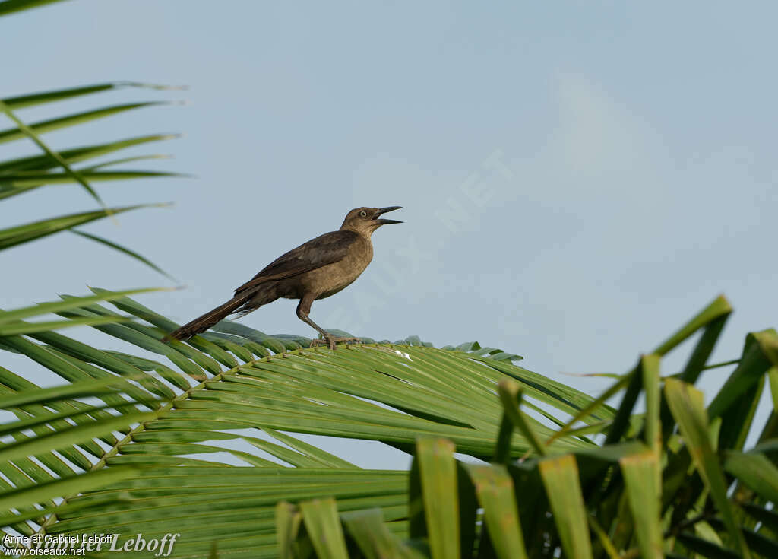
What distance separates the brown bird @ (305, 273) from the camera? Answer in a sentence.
The estimated depth of the brown bird @ (305, 273) from the camera is 1.451 meters.
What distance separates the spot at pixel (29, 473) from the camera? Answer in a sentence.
The estimated depth of the spot at pixel (29, 473) from the camera is 0.778 meters.
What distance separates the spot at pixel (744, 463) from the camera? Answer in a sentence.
The estimated depth of the spot at pixel (744, 463) from the camera is 0.628 meters.
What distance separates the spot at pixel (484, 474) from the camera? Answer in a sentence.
The estimated depth of the spot at pixel (484, 474) from the camera is 0.621 meters.
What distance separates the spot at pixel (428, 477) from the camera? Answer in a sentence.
The estimated depth of the spot at pixel (428, 477) from the camera is 0.622 meters.
